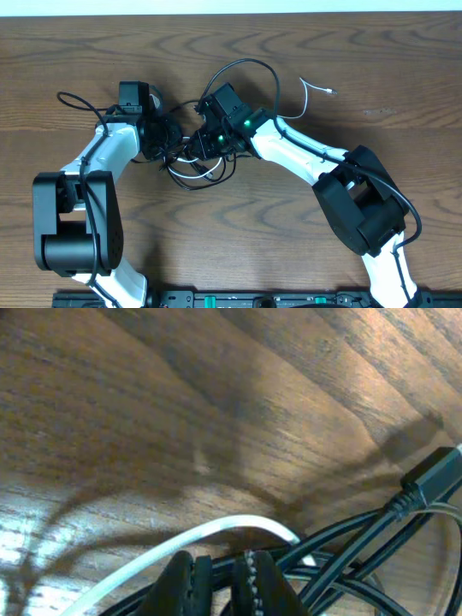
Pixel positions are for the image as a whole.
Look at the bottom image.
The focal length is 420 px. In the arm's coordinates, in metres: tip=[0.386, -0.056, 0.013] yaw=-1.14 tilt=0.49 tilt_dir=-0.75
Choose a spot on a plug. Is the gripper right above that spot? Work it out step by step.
Plug: pixel (432, 473)
Where the gripper would land: (182, 528)
Error right in the image: about 0.075 m
Error up in the image: about 0.011 m
Image right, in the arm's axes = (cos(yaw), sin(yaw)) = (cos(-1.14), sin(-1.14)) = (0.418, -0.909)
Image up, in the arm's axes = (-sin(yaw), cos(yaw)) = (0.909, 0.418)
Move = error right * image right + error up * image up = 0.075 * (0.418, -0.909) + 0.011 * (0.909, 0.418) = (0.041, -0.064) m
Goal = tip + move = (0.386, -0.056) + (0.041, -0.064) = (0.427, -0.120) m
Length of the move = sqrt(0.041^2 + (-0.064)^2) = 0.076 m
Lined up (within 0.02 m)? 0.076 >= 0.02, so no
